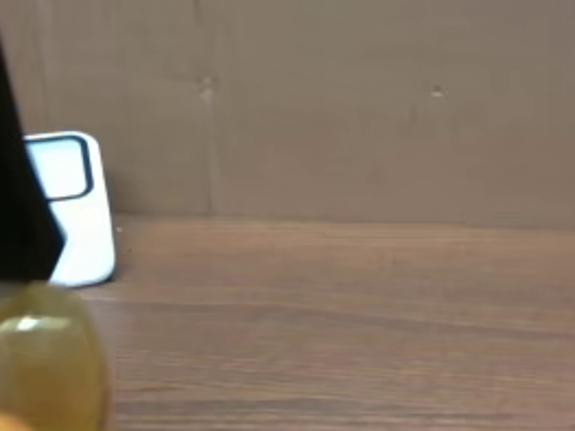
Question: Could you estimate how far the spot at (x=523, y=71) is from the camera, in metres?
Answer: 0.567 metres.

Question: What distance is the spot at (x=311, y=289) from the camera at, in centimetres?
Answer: The camera is 52.3 centimetres from the spot at (x=311, y=289).

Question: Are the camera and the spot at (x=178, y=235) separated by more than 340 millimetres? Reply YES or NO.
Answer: YES

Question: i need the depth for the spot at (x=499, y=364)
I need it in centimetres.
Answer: The depth is 43.5 centimetres.

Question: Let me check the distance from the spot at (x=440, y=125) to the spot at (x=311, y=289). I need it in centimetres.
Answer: 18.0 centimetres

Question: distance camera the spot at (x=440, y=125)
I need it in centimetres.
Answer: Somewhere near 59.2 centimetres.

